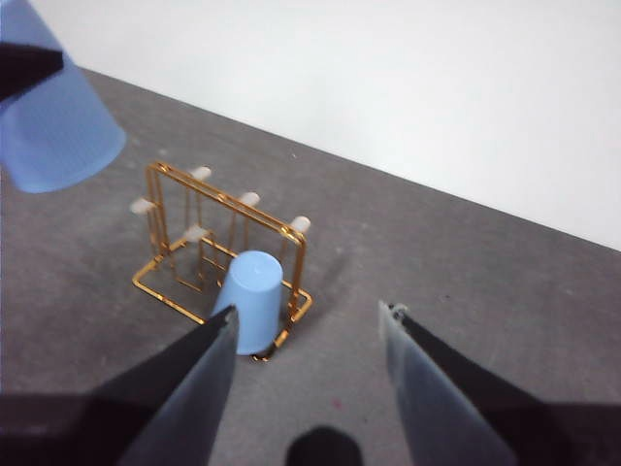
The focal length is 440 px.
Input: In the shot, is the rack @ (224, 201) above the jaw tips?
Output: yes
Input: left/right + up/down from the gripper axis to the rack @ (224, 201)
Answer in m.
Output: 0.110 to the left, 0.081 down
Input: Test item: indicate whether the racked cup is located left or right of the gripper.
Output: left
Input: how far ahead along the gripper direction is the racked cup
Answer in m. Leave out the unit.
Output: 0.289
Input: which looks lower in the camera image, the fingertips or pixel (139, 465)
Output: pixel (139, 465)
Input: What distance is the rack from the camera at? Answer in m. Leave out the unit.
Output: 0.517
